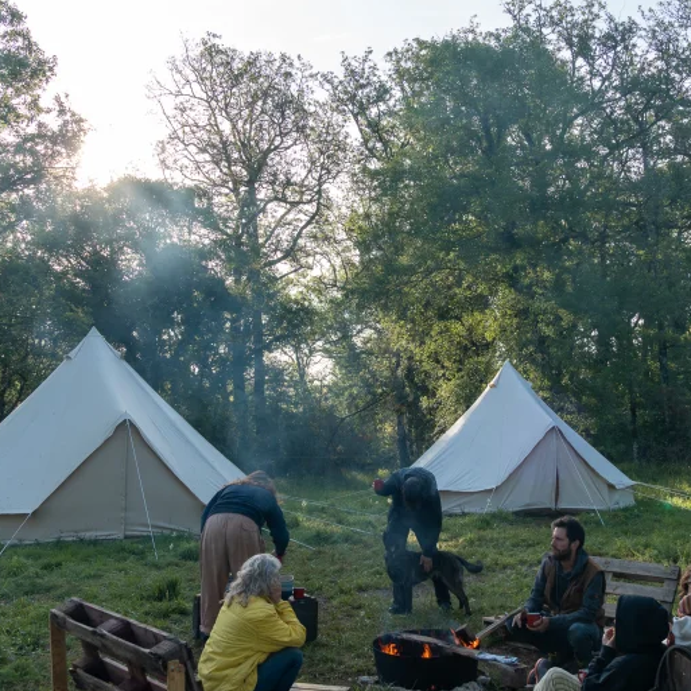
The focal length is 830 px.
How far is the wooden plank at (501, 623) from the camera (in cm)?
565.8
